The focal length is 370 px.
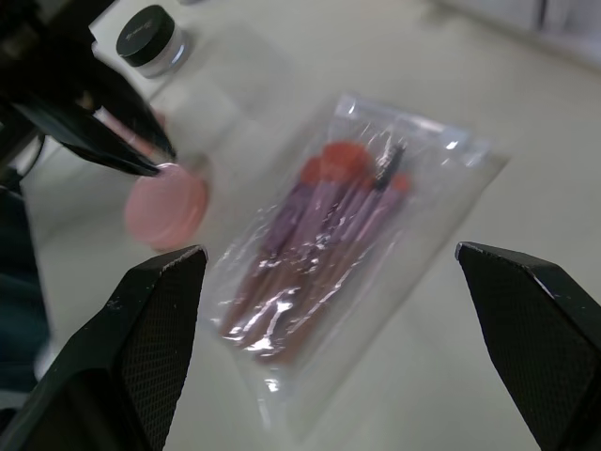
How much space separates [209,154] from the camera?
0.247 m

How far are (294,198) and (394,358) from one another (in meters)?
0.093

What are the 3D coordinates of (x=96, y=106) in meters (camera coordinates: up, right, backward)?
(0.047, -0.085, -0.154)

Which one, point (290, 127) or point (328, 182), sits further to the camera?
point (290, 127)

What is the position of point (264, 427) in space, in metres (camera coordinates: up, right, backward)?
(-0.092, -0.016, -0.163)

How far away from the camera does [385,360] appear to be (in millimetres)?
151

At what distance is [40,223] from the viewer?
0.315 meters

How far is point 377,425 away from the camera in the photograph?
0.470 ft

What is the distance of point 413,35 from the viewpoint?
205mm

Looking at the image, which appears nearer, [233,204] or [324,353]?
[324,353]

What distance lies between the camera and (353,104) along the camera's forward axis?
0.206 metres

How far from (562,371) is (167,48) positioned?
32.8 centimetres

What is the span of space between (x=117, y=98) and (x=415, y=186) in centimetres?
13.6

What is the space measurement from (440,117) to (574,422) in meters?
0.146

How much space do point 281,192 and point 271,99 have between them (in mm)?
71

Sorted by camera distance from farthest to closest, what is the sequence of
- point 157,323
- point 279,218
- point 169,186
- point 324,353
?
point 169,186
point 279,218
point 324,353
point 157,323

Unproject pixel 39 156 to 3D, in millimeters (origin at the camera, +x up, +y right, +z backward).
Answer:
(62, -254, -357)

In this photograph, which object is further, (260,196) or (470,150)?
(260,196)

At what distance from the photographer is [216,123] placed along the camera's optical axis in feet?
0.841

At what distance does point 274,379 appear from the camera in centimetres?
16.9

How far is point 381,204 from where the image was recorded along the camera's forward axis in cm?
17.5

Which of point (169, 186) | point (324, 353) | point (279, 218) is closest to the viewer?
point (324, 353)

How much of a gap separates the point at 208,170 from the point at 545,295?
210 millimetres
